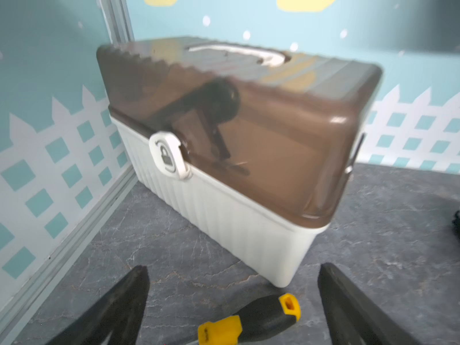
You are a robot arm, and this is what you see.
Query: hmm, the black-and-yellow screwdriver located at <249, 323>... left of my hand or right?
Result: Right.
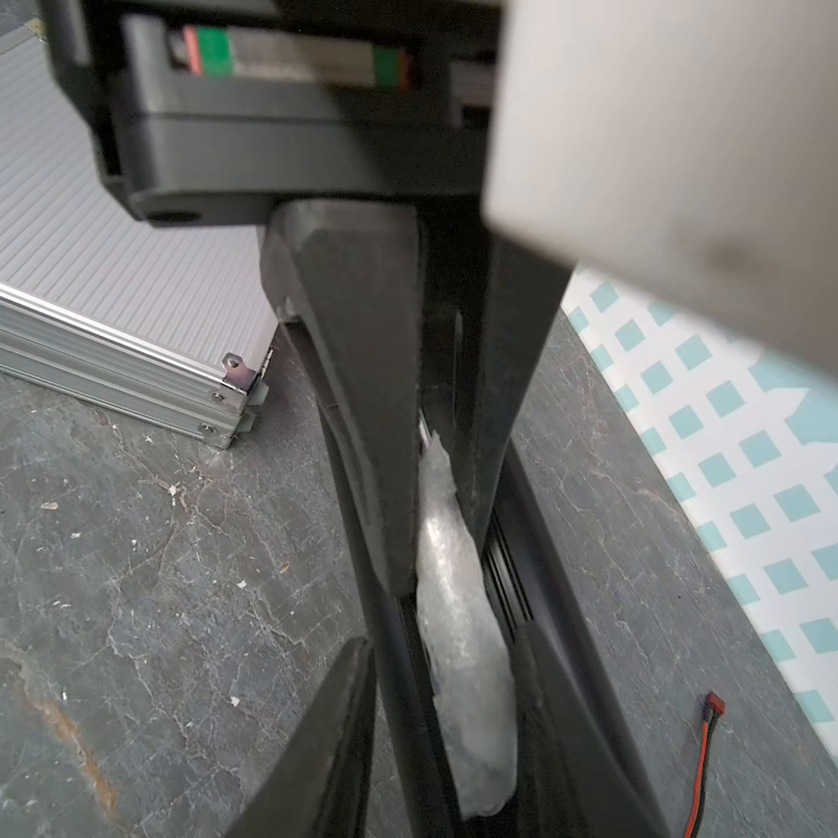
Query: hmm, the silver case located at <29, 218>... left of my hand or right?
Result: Left.
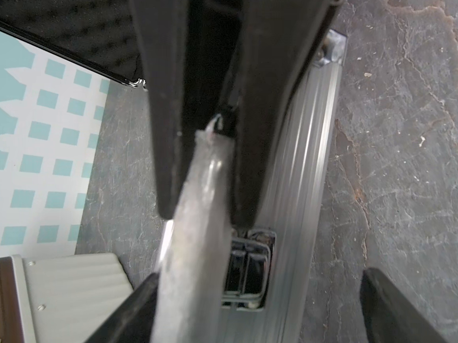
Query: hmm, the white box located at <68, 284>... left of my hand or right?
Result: Left.
